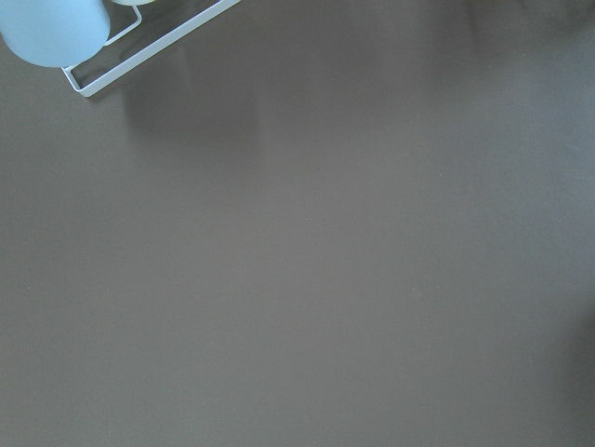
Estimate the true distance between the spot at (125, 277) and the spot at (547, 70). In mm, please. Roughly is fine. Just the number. 418
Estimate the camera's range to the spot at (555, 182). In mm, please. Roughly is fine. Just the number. 375
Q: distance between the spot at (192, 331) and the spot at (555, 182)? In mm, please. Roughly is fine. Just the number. 341
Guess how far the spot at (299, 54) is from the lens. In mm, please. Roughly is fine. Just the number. 393
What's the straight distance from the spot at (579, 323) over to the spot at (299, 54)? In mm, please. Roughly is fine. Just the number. 338
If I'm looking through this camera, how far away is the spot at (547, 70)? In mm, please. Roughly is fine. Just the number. 382
